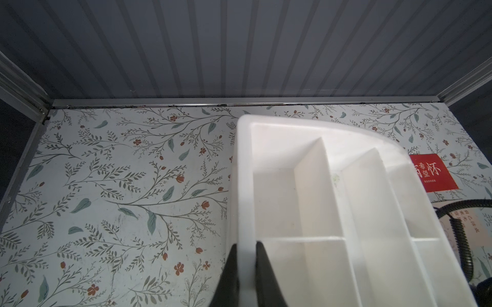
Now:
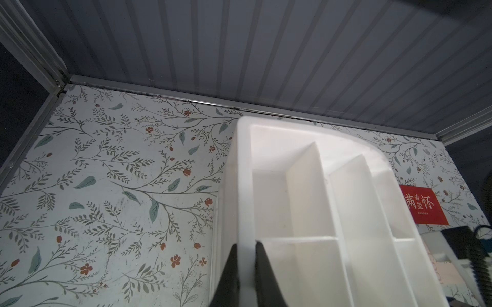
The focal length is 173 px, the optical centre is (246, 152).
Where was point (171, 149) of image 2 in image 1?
[162, 158]
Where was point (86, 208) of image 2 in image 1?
[85, 230]
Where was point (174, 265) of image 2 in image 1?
[178, 273]
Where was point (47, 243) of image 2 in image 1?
[52, 270]
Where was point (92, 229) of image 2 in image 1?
[94, 250]
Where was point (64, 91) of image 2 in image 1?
[48, 118]
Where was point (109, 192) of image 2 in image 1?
[105, 211]
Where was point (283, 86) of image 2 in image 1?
[267, 74]
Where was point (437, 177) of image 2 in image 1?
[443, 141]
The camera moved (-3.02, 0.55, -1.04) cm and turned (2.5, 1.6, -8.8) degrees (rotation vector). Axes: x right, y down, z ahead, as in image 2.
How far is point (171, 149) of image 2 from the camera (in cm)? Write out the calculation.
Match in image 1: (162, 158)
Lens distortion: small
With the camera's turn undone = (162, 158) rotated by (-2.5, -1.6, 8.8) degrees = (155, 152)
Disparity in x = 155 - 171 = -16 px
Pixels from centre = 155 - 246 = -91 px
Depth = (focal length · move right - pixels from centre · move ahead) / disparity = (173 · (-3.02) - (-91) · (-1.04)) / (-16) = (-522.46 - 94.64) / (-16) = -617.1 / (-16) = 38.6 cm
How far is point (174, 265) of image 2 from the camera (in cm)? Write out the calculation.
Match in image 1: (178, 273)
Lens distortion: small, but non-square pixels can throw off triangulation
Estimated depth ≈ 29.1 cm
